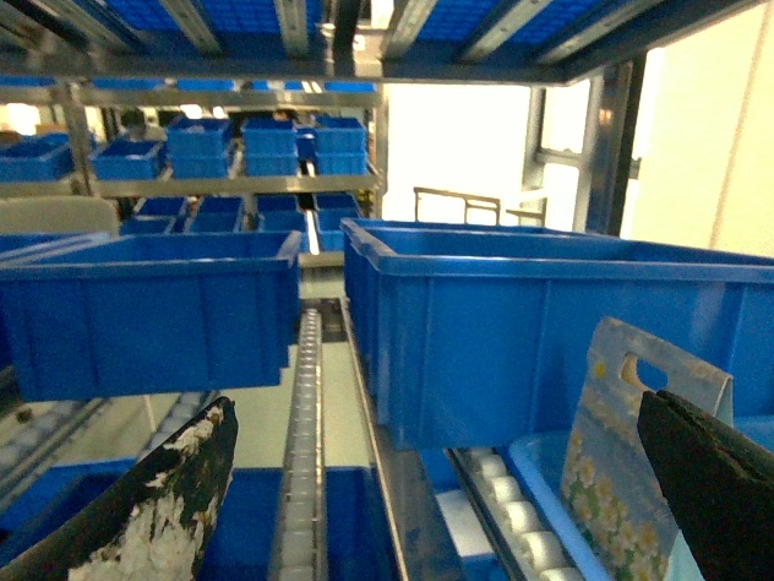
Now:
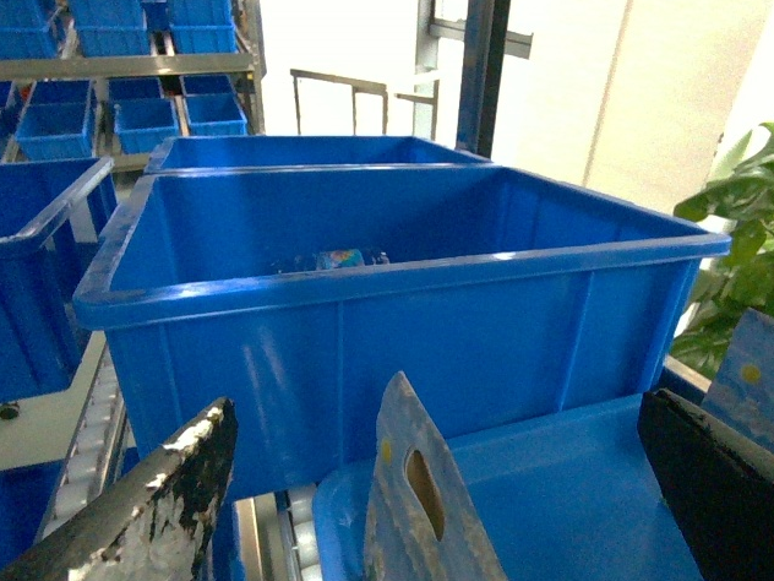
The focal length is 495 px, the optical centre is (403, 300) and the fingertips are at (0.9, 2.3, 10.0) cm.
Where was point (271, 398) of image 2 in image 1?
[488, 353]
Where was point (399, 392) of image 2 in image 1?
[610, 325]
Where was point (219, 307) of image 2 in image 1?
[470, 270]
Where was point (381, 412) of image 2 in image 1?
[589, 350]
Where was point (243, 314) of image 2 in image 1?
[484, 279]
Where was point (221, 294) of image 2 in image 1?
[473, 261]
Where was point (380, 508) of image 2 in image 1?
[587, 426]
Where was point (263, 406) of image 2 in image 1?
[483, 360]
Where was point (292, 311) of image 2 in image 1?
[515, 282]
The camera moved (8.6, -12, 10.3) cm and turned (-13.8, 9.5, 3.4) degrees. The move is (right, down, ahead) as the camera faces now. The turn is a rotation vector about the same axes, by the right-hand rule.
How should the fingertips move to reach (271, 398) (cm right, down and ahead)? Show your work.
In image 1: (488, 353)
Lens distortion: small
Without the rotation = (488, 353) rotated by (13.8, -9.5, -3.4) degrees = (404, 230)
Disparity in y = 230 - 398 = -168 px
Pixels from centre = 230 - 300 = -70 px
Depth = (focal length · move down - pixels from centre · move ahead) / disparity = (495 · (-12) - (-70) · 10.3) / (-168) = (-5940 - (-721)) / (-168) = -5219 / (-168) = 31.1 cm
Right of the camera = (x - centre x) · depth / focal length = (271 - 403) · 31.1 / 495 = -8.3 cm
Down from the camera = (y - centre y) · depth / focal length = (398 - 300) · 31.1 / 495 = 6.2 cm
Offset = (right, down, depth) - fingertips = (-8.3, 6.2, 31.1) - (0.9, 2.3, 10.0) = (-9.2, 3.9, 21.1) cm
Between the fingers? no
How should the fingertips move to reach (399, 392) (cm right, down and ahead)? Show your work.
In image 1: (610, 325)
Lens distortion: small
Without the rotation = (610, 325) rotated by (13.8, -9.5, -3.4) degrees = (519, 197)
Disparity in y = 197 - 392 = -195 px
Pixels from centre = 197 - 300 = -103 px
Depth = (focal length · move down - pixels from centre · move ahead) / disparity = (495 · (-12) - (-103) · 10.3) / (-195) = (-5940 - (-1060.9)) / (-195) = -4879.1 / (-195) = 25.0 cm
Right of the camera = (x - centre x) · depth / focal length = (399 - 403) · 25.0 / 495 = -0.2 cm
Down from the camera = (y - centre y) · depth / focal length = (392 - 300) · 25.0 / 495 = 4.6 cm
Offset = (right, down, depth) - fingertips = (-0.2, 4.6, 25.0) - (0.9, 2.3, 10.0) = (-1.1, 2.3, 15.0) cm
Between the fingers? no
